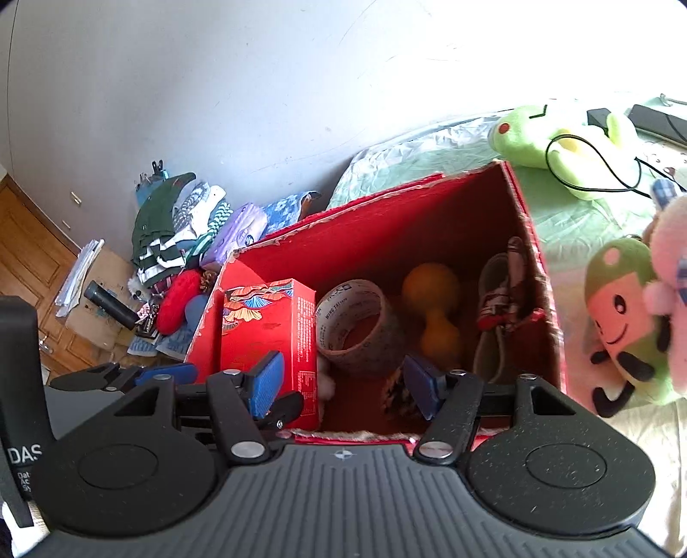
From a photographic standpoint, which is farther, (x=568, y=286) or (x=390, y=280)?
(x=390, y=280)

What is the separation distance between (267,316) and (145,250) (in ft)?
1.982

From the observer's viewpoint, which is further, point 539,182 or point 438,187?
point 539,182

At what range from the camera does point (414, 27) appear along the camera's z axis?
0.401 meters

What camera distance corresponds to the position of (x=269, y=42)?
483mm

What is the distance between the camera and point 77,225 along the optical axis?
148.3 centimetres

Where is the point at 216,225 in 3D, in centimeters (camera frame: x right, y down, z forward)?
(-31.5, -13.0, 73.4)

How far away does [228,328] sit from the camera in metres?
0.278

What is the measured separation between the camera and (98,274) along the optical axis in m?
0.936

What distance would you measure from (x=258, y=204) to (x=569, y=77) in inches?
32.78

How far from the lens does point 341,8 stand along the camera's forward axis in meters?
0.401

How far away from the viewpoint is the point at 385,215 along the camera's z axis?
0.271m

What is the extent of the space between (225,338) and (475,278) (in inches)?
9.47

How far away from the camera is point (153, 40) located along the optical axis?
49.0 cm

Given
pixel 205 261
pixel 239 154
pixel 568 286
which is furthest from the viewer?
pixel 239 154

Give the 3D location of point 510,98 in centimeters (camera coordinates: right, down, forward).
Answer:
(29.1, -31.7, 44.6)

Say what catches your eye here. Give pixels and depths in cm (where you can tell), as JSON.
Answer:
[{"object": "smiling green plush", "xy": [623, 309]}, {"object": "green frog toy", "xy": [554, 142], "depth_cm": 24.8}]

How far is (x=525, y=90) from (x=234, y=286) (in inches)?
21.85
